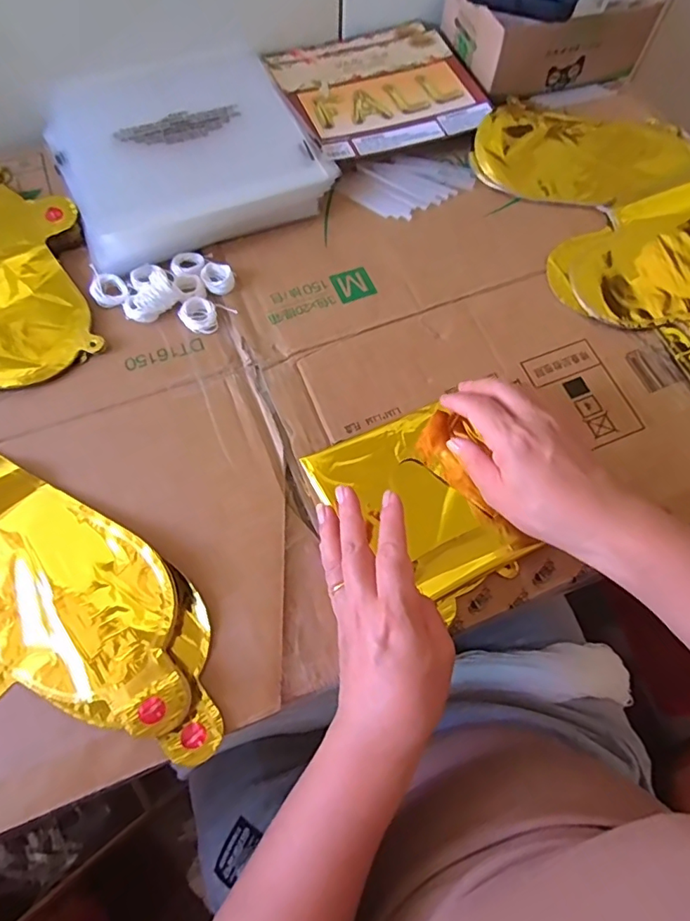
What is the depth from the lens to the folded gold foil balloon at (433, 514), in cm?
38.0
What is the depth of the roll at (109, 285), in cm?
43.3
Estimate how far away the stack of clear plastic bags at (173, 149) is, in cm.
49.0
